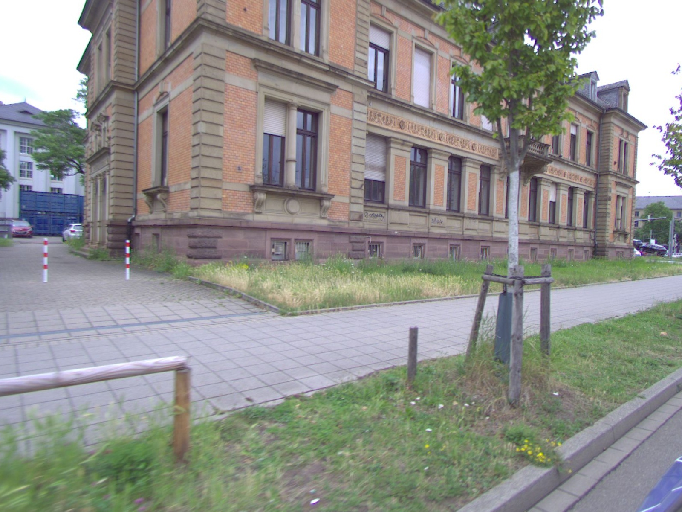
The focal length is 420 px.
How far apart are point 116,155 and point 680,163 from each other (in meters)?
17.7

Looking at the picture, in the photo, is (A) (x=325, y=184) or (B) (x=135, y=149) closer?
(A) (x=325, y=184)

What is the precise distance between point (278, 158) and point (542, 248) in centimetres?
1860

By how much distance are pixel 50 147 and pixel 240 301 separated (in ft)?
125

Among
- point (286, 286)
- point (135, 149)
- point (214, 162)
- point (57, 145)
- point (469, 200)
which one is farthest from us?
point (57, 145)

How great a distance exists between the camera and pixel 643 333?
6.84 meters

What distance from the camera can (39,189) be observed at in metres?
64.8

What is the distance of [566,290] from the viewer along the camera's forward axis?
41.5ft

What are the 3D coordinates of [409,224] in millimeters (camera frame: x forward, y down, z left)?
(18070, -1316, -2943)

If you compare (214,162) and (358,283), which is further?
(214,162)

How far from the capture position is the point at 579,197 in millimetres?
28539

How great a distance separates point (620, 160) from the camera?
1215 inches

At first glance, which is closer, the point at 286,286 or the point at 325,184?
the point at 286,286

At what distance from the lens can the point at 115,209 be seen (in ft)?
54.2

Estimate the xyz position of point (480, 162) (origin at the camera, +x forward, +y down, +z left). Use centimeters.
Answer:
(2099, -448, -699)

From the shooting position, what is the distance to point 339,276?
10875 mm

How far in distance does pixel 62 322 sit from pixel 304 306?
357 centimetres

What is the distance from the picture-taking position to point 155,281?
33.7ft

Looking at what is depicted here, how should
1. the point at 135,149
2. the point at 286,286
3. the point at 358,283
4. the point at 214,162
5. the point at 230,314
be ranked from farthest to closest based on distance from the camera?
the point at 135,149, the point at 214,162, the point at 358,283, the point at 286,286, the point at 230,314

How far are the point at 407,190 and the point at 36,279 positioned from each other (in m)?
13.0

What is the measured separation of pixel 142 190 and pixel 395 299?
1059 centimetres

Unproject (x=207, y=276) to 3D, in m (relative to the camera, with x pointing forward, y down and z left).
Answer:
(10.27, 0.47, 3.20)

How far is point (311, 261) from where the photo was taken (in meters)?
12.4
